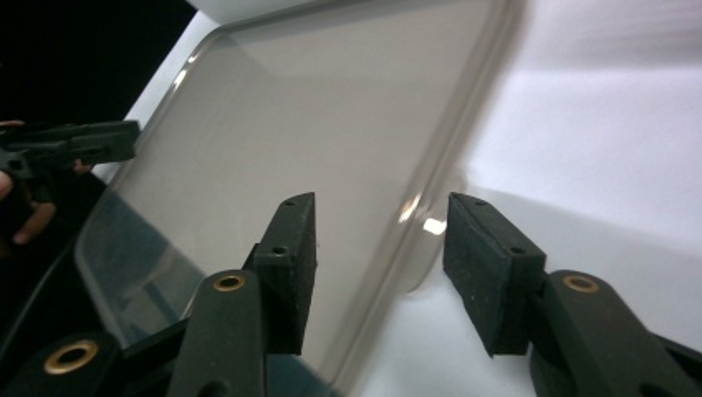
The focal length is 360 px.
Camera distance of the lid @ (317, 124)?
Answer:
about 18.2 cm
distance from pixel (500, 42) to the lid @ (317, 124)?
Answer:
about 9.0 cm
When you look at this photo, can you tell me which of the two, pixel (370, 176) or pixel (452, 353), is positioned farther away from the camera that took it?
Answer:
pixel (370, 176)
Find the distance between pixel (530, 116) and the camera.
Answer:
about 11.4 cm
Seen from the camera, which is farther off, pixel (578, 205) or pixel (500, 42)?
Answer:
pixel (500, 42)
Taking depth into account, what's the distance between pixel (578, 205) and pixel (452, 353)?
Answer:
about 5.1 cm
